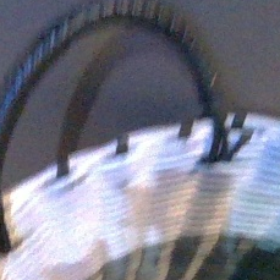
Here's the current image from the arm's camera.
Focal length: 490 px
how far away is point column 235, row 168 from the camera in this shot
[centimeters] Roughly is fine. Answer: 29 centimeters.
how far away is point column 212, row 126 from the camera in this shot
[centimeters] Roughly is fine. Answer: 26 centimeters.
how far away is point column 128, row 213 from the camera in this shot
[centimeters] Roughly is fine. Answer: 29 centimeters.
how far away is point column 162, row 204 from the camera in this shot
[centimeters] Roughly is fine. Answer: 30 centimeters.
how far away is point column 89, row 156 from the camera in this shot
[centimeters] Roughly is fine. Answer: 25 centimeters.
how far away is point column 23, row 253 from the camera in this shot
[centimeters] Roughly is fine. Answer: 24 centimeters.
